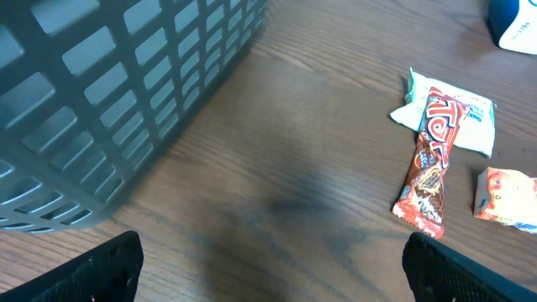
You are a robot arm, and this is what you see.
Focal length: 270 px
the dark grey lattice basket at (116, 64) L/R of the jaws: left
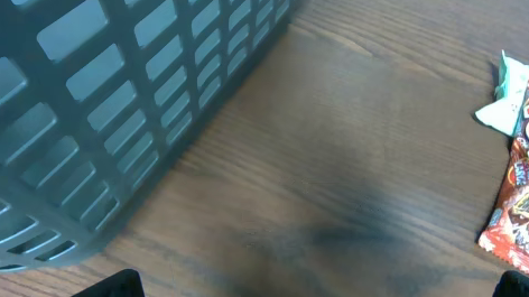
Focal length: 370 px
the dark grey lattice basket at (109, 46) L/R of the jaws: left
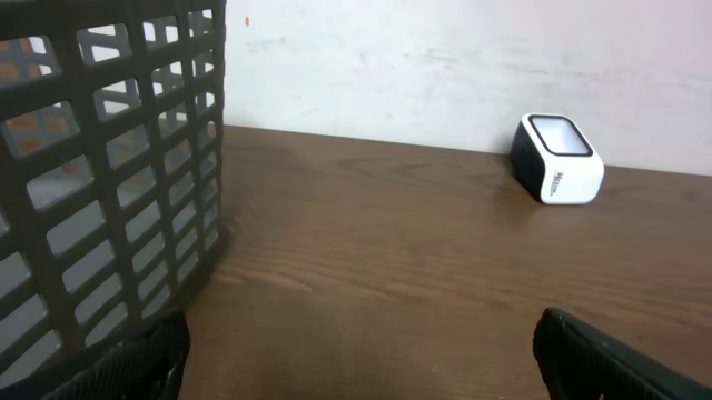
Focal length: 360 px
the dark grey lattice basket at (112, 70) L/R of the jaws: left
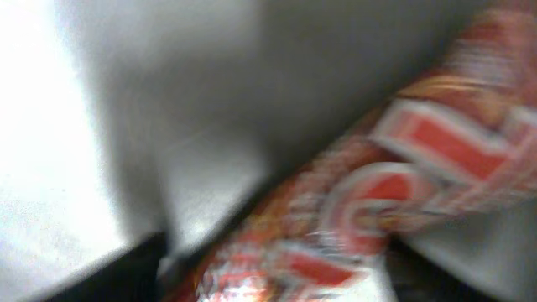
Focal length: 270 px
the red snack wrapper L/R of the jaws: right
